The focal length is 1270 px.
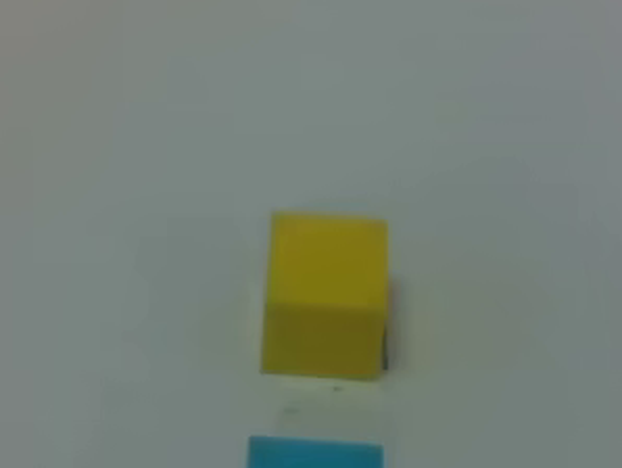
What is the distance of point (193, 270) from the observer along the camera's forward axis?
0.461 metres

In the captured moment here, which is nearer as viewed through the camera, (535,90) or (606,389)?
(606,389)

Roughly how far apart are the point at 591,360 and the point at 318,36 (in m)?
0.193

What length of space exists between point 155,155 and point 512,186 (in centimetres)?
14.0

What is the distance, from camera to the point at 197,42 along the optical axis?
0.545 meters

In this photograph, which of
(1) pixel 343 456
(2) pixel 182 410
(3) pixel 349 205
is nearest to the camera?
(1) pixel 343 456

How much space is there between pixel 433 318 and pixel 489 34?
163 millimetres

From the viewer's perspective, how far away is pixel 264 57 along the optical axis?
54.2 cm

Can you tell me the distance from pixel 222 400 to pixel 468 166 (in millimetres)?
150

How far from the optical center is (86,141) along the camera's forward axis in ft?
1.643

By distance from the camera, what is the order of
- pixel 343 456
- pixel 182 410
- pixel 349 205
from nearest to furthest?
pixel 343 456, pixel 182 410, pixel 349 205

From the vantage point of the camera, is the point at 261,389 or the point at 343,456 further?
the point at 261,389

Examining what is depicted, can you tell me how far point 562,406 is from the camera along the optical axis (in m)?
0.432

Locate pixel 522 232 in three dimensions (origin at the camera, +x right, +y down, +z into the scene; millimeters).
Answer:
(81, 0, 486)

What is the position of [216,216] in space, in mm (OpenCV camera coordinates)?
(-36, -7, 480)

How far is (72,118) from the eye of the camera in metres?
0.509

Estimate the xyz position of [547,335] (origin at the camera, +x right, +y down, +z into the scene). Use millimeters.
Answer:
(85, 36, 453)

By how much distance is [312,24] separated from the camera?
559 millimetres

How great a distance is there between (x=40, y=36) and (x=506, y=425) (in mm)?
258

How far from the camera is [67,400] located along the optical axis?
1.373ft

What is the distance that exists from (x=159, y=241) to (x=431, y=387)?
0.376 feet

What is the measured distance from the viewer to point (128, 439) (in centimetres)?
41.0

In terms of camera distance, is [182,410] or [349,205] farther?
[349,205]
